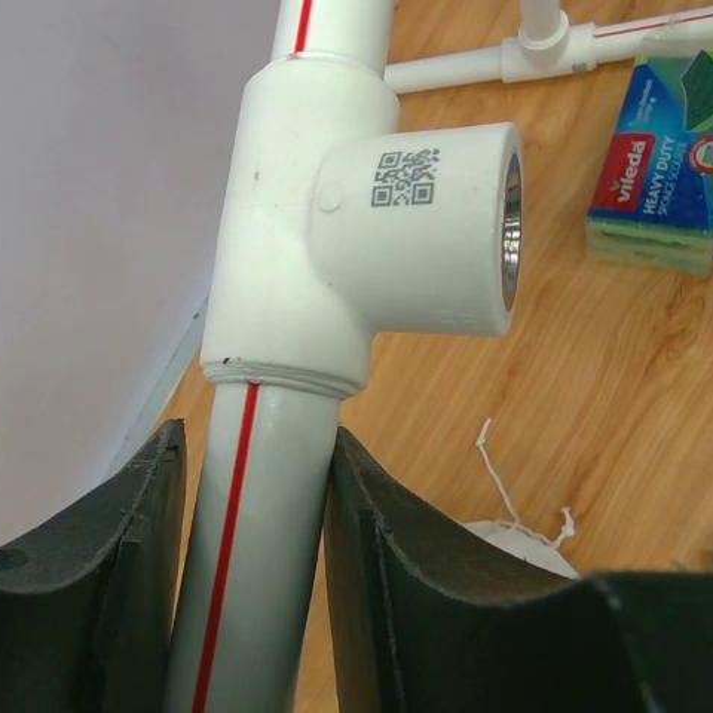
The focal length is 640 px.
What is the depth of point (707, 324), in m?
0.419
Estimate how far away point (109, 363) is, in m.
0.583
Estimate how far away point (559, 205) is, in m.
0.482
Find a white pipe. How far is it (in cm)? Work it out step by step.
Pixel: (275, 424)
Opposite edges: (190, 543), (313, 564)
Size in the image = √((313 - 190)² + (564 - 543)²) = 125 px
True size ≈ 2.3 cm
Depth = focal length · true size / size in the image = 640 · 2.3 / 125 = 11.8 cm
